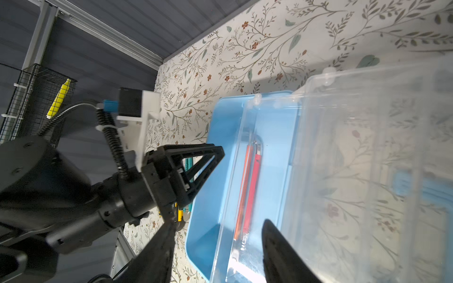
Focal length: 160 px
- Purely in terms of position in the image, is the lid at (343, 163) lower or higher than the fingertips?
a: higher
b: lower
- a
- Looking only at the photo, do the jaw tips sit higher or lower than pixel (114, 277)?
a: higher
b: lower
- a
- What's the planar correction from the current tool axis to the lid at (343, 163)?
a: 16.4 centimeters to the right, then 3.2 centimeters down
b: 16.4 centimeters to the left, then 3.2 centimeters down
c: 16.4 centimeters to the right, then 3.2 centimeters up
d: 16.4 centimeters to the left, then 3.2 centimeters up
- a
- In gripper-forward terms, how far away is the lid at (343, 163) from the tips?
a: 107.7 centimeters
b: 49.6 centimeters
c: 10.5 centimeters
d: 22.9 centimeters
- c
